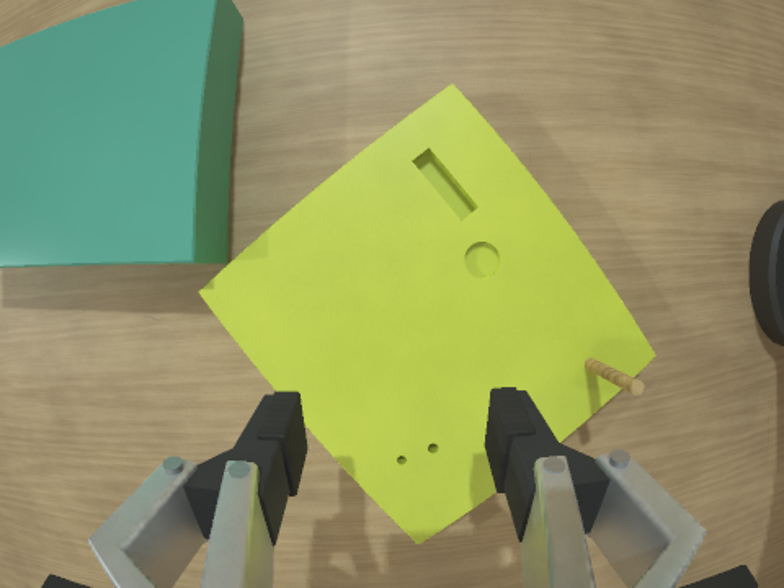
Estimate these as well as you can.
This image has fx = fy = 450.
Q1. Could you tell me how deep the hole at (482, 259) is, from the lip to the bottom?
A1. 3 mm.

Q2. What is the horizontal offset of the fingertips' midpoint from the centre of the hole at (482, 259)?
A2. 56 mm.

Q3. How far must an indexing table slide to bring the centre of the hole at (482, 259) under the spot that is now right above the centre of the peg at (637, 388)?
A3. 66 mm.

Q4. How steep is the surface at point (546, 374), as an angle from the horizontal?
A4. 0°.

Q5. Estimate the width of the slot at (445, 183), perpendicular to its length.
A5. 9 mm.

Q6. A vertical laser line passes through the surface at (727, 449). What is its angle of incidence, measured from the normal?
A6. 0°.

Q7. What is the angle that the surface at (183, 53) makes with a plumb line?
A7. 90°.

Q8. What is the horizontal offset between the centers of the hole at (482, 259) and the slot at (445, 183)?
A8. 34 mm.

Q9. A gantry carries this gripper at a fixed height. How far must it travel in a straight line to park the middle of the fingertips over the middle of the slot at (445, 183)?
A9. 77 mm.

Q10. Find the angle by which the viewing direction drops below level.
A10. 87°.

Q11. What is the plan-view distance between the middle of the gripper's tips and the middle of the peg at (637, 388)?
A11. 84 mm.

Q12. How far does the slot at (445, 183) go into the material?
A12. 7 mm.

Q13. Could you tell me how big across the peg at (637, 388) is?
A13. 5 mm.

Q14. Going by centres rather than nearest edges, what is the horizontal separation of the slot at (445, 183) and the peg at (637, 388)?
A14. 98 mm.

